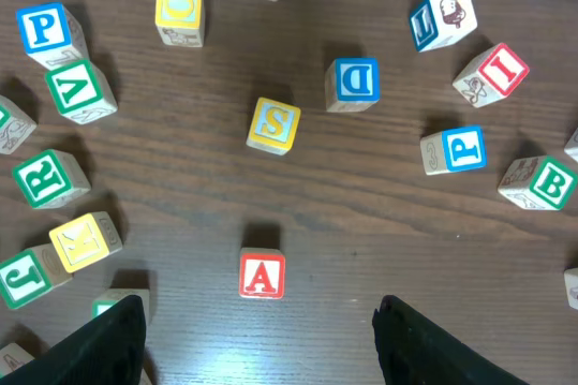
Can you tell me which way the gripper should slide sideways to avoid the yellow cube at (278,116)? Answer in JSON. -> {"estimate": "left"}
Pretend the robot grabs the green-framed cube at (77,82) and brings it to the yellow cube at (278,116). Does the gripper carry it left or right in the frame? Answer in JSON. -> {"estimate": "right"}
